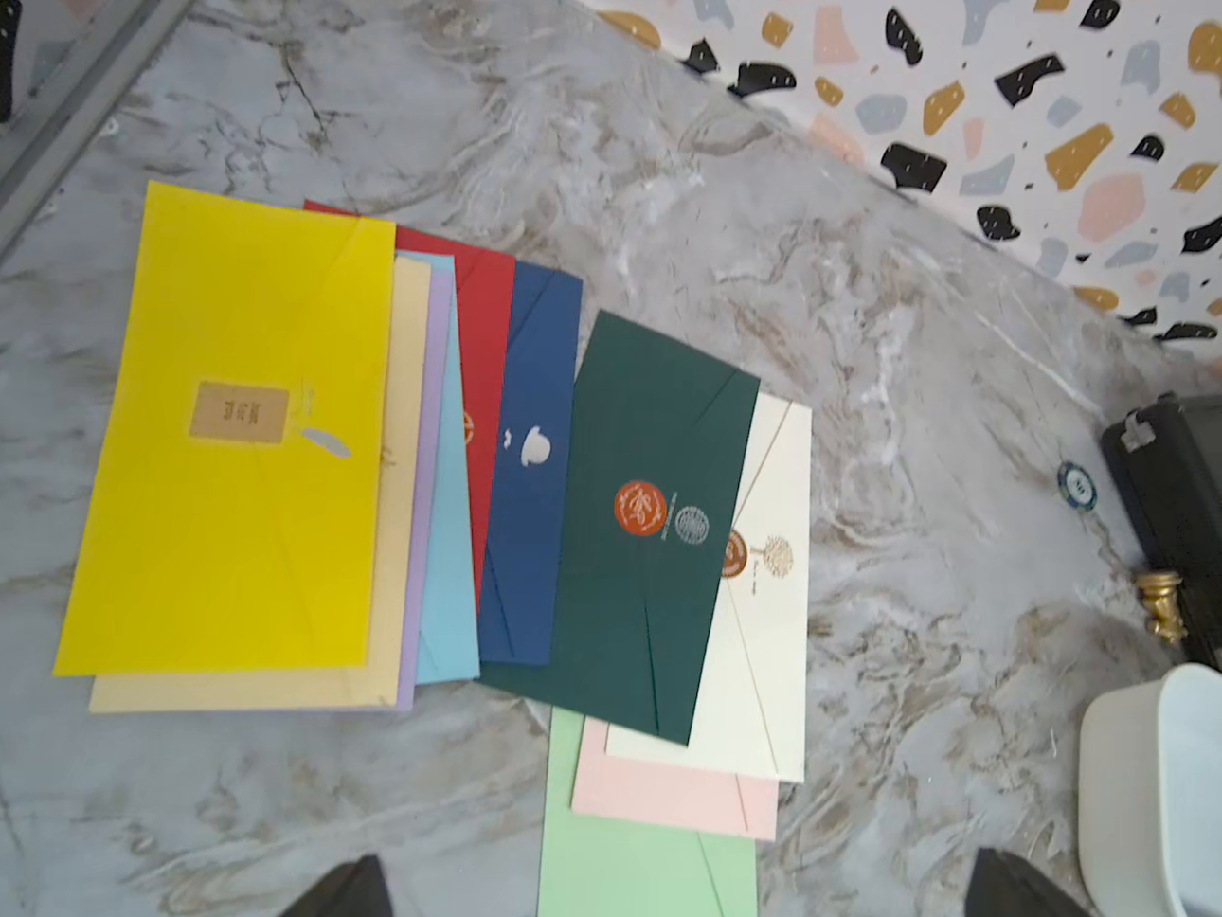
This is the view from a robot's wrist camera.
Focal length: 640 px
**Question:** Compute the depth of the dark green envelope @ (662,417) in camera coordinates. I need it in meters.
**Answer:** 0.385 m or so.

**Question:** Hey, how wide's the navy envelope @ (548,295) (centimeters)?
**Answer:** Maybe 3.7 cm.

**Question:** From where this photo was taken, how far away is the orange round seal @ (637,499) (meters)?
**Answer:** Close to 0.361 m.

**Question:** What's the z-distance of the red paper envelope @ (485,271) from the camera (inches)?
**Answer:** Roughly 14.5 in from the viewpoint.

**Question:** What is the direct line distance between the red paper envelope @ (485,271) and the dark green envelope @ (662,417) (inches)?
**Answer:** They're about 5.1 in apart.

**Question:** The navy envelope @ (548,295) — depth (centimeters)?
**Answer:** 38.0 cm or so.

